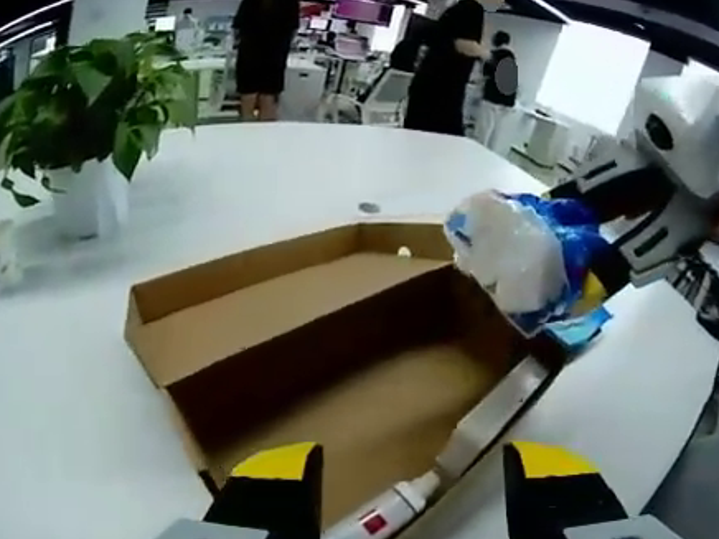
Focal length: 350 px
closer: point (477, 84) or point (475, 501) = Point (475, 501).
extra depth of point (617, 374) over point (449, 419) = 71 millimetres.
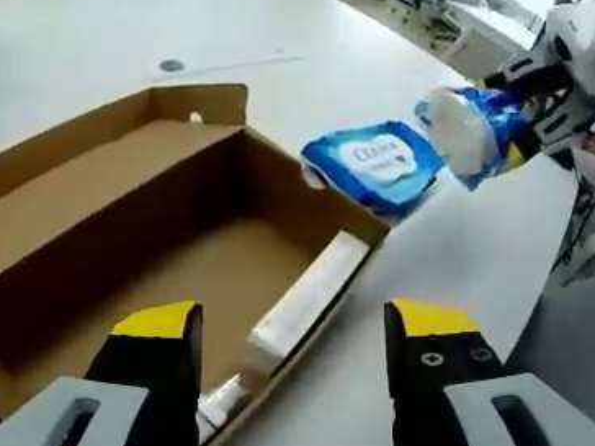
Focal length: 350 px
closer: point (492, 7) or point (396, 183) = Point (396, 183).
